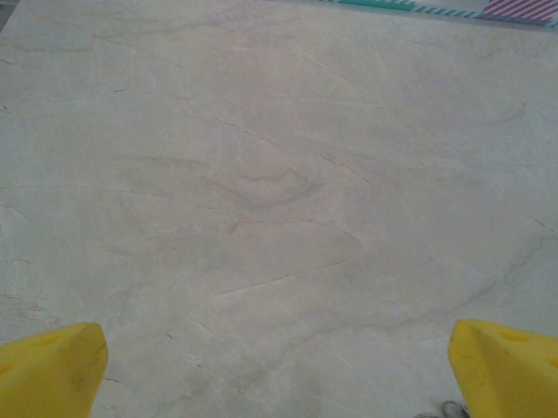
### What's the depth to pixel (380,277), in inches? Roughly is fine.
The camera sees pixel (380,277) at a depth of 10 in.

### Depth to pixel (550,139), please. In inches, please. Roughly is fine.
Pixel (550,139) is at a depth of 13 in.

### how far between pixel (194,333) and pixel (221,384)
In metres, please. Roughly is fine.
The distance of pixel (194,333) from pixel (221,384) is about 0.04 m.

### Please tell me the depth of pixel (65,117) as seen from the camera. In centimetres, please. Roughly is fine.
In camera coordinates, pixel (65,117) has a depth of 30 cm.

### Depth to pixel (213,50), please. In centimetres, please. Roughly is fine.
Relative to the camera, pixel (213,50) sits at a depth of 35 cm.

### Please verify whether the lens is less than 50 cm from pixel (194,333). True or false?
True

